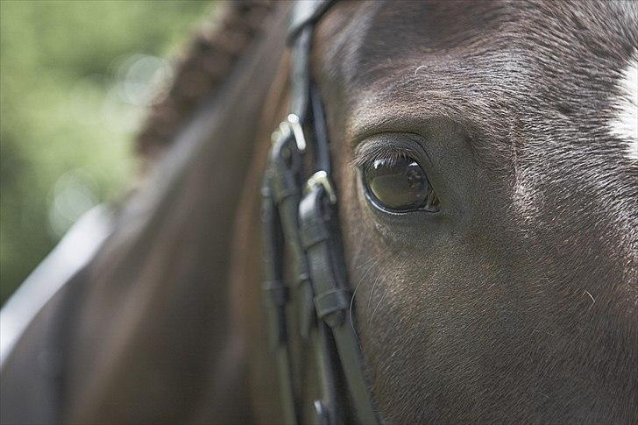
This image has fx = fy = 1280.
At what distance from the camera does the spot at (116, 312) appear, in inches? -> Roughly 32.9in.
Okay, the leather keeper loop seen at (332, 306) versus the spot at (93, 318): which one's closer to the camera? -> The leather keeper loop seen at (332, 306) is nearer.
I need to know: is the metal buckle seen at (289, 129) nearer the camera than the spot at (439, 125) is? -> No
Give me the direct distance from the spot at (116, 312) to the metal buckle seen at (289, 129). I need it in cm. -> About 23.4cm.
